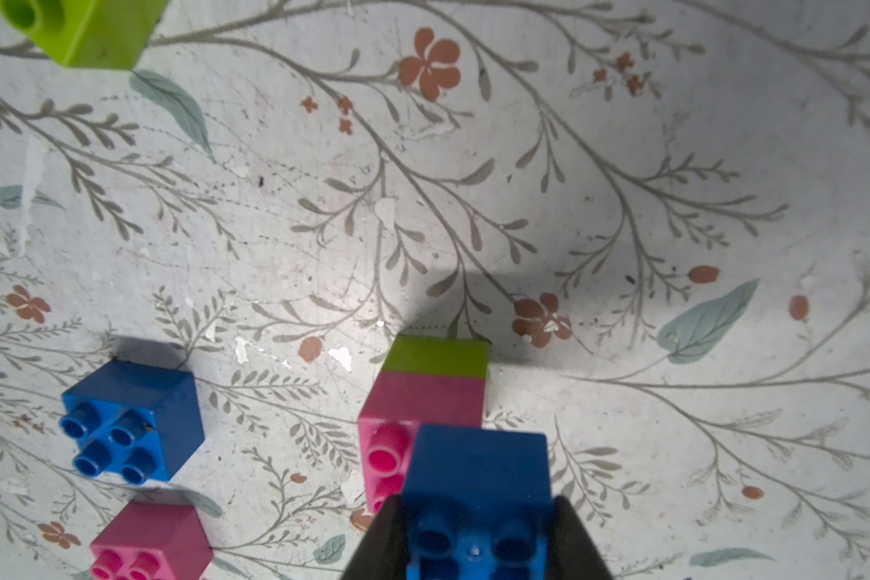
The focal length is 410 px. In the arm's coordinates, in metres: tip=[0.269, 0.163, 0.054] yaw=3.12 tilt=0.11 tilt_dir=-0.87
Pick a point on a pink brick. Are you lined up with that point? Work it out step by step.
Pink brick: pixel (415, 416)
Spot straight below the gripper: (484, 518)
Error right in the picture: about -0.020 m
Error up in the picture: about 0.012 m
Picture right, in the arm's axes = (cos(yaw), sin(yaw)) = (cos(3.12), sin(3.12)) = (-1.000, 0.022)
Picture up, in the arm's axes = (-sin(yaw), cos(yaw)) = (-0.022, -1.000)
Move = error right * picture right + error up * picture up = -0.020 * (-1.000, 0.022) + 0.012 * (-0.022, -1.000) = (0.020, -0.012) m
Target = tip + move = (0.269, 0.163) + (0.020, -0.012) = (0.289, 0.151) m
Distance to move = sqrt(0.020^2 + (-0.012)^2) = 0.023 m
Lined up (within 0.02 m)? 0.023 >= 0.02, so no
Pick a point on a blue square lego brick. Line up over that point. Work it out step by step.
Blue square lego brick: pixel (479, 497)
Spot straight below the gripper: (484, 518)
Error right in the picture: about -0.001 m
Error up in the picture: about 0.013 m
Picture right, in the arm's axes = (cos(yaw), sin(yaw)) = (cos(3.12), sin(3.12)) = (-1.000, 0.022)
Picture up, in the arm's axes = (-sin(yaw), cos(yaw)) = (-0.022, -1.000)
Move = error right * picture right + error up * picture up = -0.001 * (-1.000, 0.022) + 0.013 * (-0.022, -1.000) = (0.001, -0.013) m
Target = tip + move = (0.269, 0.163) + (0.001, -0.013) = (0.270, 0.150) m
Distance to move = sqrt(0.001^2 + (-0.013)^2) = 0.013 m
Lined up to begin with (within 0.02 m)? 0.013 < 0.02, so yes
